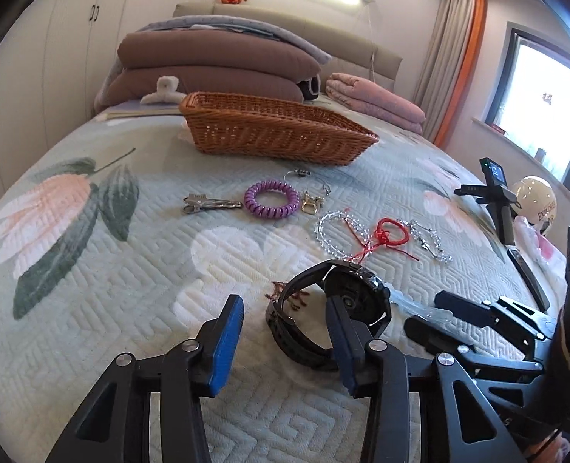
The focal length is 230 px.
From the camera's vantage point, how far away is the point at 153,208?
18.4 centimetres

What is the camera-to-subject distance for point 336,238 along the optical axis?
0.685 feet

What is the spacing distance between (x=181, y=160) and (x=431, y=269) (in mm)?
312

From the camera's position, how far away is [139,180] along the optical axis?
0.692 feet

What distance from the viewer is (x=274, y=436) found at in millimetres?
81

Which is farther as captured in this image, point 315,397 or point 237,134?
point 237,134

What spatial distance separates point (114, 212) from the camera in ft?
0.55

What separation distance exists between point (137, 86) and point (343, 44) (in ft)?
5.42

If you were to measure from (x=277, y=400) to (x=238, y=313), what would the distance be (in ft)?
0.17

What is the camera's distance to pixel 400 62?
1.51m

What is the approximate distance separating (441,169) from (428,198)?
43.3 centimetres

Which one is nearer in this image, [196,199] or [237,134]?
[196,199]

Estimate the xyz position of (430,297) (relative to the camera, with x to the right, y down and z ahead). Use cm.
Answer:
(13.2, 5.9, 17.5)

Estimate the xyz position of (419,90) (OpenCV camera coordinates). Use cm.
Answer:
(138.5, -147.8, 178.9)

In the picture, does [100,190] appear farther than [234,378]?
Yes

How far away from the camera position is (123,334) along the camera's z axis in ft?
0.33

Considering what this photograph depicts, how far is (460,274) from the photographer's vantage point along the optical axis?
21.2 centimetres
